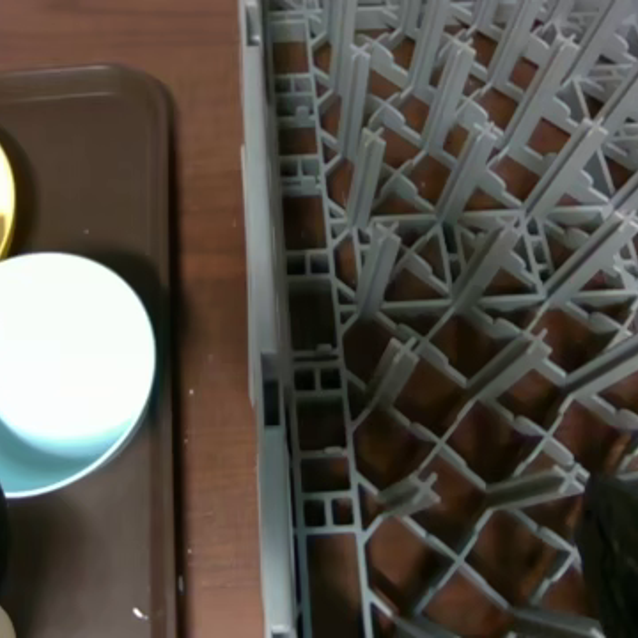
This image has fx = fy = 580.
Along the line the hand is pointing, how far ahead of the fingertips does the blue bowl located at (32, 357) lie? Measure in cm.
19.9 cm
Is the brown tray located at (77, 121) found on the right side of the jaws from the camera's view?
No
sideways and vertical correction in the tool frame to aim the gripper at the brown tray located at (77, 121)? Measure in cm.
Left 14.0 cm, then up 3.1 cm
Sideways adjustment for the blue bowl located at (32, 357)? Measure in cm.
Left 13.6 cm
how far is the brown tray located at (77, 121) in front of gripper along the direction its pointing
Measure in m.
0.331 m
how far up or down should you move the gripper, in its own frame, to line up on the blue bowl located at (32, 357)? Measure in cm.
Down 7.7 cm
